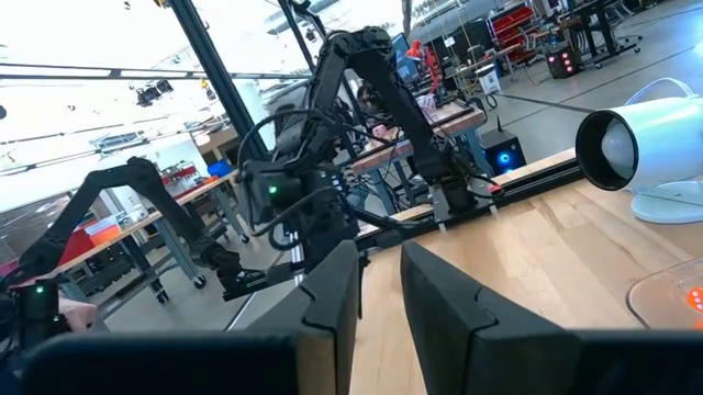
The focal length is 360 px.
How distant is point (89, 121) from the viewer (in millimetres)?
4387

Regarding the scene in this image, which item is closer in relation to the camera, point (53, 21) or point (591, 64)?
point (53, 21)

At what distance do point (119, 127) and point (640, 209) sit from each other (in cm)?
540.3

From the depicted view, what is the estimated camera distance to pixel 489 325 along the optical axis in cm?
6.1

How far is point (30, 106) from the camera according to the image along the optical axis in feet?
12.951

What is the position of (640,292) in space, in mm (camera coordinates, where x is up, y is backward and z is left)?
(-104, -380, -312)

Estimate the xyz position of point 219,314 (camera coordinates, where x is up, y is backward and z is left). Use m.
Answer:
(-1.057, -3.167, 1.161)

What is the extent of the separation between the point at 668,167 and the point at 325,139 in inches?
16.07

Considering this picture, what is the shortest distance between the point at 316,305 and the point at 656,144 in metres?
0.497

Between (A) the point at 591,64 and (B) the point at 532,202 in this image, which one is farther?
(A) the point at 591,64

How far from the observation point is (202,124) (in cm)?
521.8

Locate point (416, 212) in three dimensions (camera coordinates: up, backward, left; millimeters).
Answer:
(-41, -879, -165)

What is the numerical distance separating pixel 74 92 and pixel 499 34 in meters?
5.707

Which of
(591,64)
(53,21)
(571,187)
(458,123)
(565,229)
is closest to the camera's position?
(565,229)

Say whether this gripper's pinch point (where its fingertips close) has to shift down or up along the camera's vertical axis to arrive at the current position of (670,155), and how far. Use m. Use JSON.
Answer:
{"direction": "up", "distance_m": 0.065}

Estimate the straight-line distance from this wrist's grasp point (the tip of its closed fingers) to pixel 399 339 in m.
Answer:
0.421

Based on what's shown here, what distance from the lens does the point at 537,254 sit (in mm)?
522

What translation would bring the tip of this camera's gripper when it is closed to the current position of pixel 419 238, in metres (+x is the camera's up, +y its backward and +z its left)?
(-0.073, -0.650, -0.136)

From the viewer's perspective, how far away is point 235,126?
2.499 ft

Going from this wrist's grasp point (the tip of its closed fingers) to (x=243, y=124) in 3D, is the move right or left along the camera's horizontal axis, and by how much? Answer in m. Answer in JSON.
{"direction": "left", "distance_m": 0.237}

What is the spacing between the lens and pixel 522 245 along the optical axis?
56.0 cm

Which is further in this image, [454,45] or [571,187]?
[454,45]

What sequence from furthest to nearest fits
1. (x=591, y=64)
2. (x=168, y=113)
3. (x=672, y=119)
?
(x=591, y=64) → (x=168, y=113) → (x=672, y=119)

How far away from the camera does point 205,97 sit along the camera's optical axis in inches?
206.11

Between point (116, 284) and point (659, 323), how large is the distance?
13.435 feet

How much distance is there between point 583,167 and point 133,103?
5417mm

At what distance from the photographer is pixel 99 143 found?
4441 millimetres
